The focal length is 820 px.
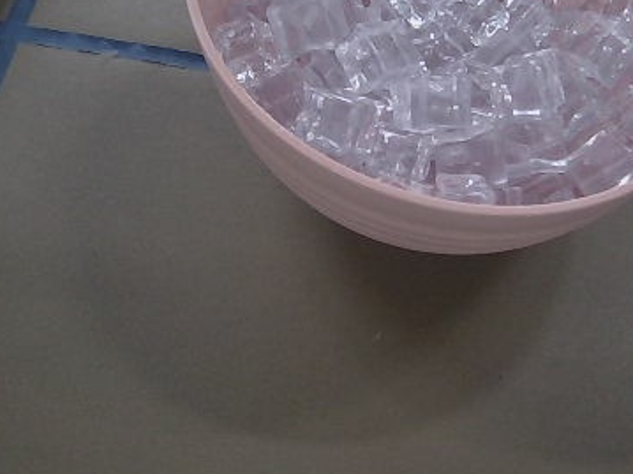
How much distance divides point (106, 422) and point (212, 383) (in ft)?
0.125

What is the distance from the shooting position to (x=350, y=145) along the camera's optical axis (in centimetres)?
28.8

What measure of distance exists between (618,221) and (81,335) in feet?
0.747

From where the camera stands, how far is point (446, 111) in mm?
301

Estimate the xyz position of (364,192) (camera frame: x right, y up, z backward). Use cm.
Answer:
(1.4, 1.3, -24.9)

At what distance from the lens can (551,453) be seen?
306 mm

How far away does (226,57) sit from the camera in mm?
298

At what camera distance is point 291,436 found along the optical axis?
0.994 ft

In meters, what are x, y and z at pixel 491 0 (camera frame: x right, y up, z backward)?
(0.071, 0.096, -0.324)

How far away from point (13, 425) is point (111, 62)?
0.162 metres

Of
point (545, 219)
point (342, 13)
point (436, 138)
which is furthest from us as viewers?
point (342, 13)

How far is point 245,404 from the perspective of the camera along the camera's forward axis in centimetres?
30.8

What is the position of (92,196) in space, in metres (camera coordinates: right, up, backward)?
(-0.090, 0.017, -0.343)

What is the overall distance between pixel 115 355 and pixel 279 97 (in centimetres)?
11.2

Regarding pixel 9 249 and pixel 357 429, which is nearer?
pixel 357 429

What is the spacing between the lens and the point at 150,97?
1.205ft

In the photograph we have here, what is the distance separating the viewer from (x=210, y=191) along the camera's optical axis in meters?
0.347

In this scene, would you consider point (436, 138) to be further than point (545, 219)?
Yes

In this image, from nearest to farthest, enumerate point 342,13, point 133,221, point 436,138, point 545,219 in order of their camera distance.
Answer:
1. point 545,219
2. point 436,138
3. point 342,13
4. point 133,221

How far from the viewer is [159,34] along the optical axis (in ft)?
1.260

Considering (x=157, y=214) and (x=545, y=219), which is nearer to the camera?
(x=545, y=219)

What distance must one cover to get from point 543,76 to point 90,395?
204mm

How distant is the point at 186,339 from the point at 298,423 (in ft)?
0.174
